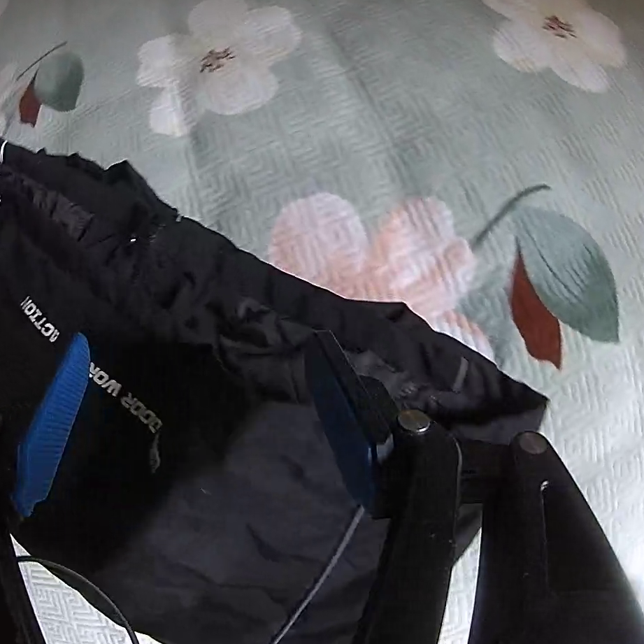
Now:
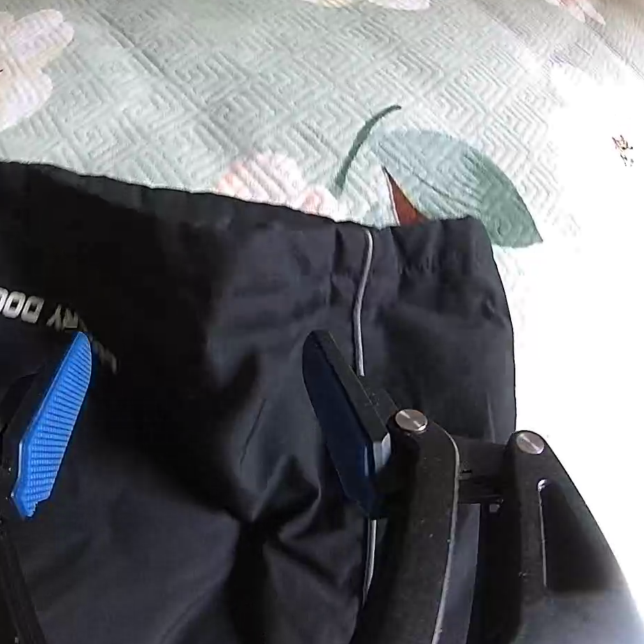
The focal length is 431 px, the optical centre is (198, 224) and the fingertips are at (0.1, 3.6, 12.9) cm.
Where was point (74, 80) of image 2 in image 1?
[296, 87]
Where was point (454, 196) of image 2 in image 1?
[562, 279]
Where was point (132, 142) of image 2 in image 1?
[334, 157]
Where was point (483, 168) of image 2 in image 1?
[596, 263]
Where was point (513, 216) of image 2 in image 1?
[603, 312]
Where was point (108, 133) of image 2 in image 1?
[317, 144]
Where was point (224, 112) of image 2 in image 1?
[410, 152]
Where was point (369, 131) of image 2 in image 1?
[516, 203]
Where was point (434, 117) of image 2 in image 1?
[574, 205]
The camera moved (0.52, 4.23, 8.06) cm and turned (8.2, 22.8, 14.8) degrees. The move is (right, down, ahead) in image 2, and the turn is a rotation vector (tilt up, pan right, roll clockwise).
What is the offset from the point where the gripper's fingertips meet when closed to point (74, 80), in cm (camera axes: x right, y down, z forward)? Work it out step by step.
In image 1: (296, 87)
Lens distortion: noticeable, but triangulation still works here
With the camera's turn undone = (296, 87) rotated by (-8.2, -22.8, -14.8) degrees = (94, 154)
Parallax in y = 154 - 80 = 74 px
Pixels from centre = 154 - 224 = -70 px
Depth = (focal length · move down - pixels from centre · move ahead) / parallax = (431 · 4.23 - (-70) · 8.06) / 74 = (1823.13 - (-564.2)) / 74 = 2387.33 / 74 = 32.3 cm
Right of the camera ≈ -9.9 cm
Down from the camera ≈ -11.6 cm
Offset = (right, down, depth) - fingertips = (-9.9, -11.6, 32.3) - (0.1, 3.6, 12.9) = (-10.0, -15.2, 19.4) cm
Would closing now pinch that exact spot? no
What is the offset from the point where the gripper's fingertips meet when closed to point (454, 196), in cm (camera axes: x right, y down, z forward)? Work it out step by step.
In image 1: (562, 279)
Lens distortion: too large to triangulate
Depth by eye ≈ 24.9 cm
Right of the camera ≈ 17.0 cm
Down from the camera ≈ -1.9 cm
Offset = (right, down, depth) - fingertips = (17.0, -1.9, 24.9) - (0.1, 3.6, 12.9) = (16.9, -5.5, 12.0) cm
Would closing now pinch that exact spot? no
